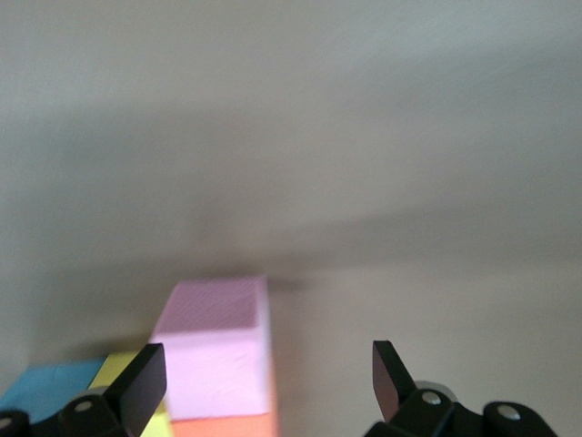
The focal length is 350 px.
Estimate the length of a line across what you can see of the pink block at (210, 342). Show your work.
True size ≈ 8.2 cm
Endpoints: (206, 281), (215, 416)
Size in pixels = √((215 − 206)² + (416 − 281)²) = 135 px
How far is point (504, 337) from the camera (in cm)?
27.4
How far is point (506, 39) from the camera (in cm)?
19.9
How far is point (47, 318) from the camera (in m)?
0.25
